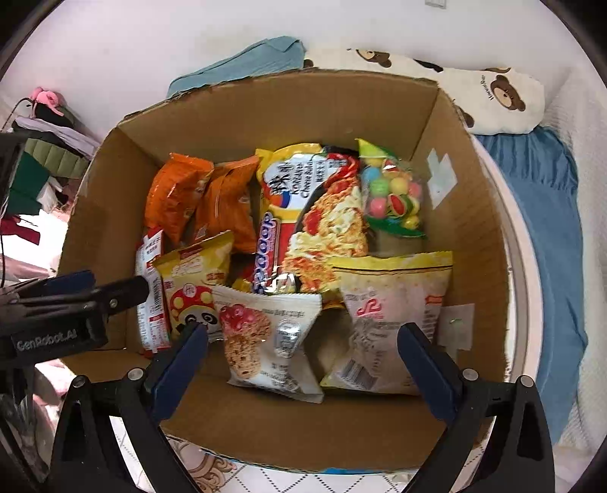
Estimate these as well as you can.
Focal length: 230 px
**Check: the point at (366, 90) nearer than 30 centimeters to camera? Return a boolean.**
True

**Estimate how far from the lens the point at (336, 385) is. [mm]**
It's 165 millimeters away.

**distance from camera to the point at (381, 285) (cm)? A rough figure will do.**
Depth: 16 centimeters.

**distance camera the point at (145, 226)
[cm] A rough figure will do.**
The point at (145, 226) sits about 23 centimeters away.

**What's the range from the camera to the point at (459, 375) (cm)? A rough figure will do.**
Somewhere near 7 centimeters.

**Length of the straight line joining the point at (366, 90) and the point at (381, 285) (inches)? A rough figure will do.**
Looks like 6 inches.

